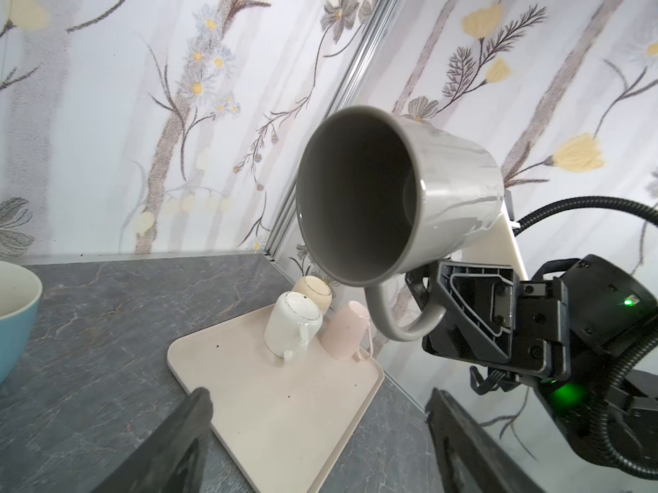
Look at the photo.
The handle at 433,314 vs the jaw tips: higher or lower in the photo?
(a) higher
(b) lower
a

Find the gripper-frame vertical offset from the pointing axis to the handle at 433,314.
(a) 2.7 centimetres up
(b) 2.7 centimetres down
b

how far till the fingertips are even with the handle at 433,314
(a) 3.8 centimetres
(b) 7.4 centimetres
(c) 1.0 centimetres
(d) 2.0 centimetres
b

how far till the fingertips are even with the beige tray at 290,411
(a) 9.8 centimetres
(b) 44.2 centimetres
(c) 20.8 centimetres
c

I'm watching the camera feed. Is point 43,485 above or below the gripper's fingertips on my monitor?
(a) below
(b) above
a

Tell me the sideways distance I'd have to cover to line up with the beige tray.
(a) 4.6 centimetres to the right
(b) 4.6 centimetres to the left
b

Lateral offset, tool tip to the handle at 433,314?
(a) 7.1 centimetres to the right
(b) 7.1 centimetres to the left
a

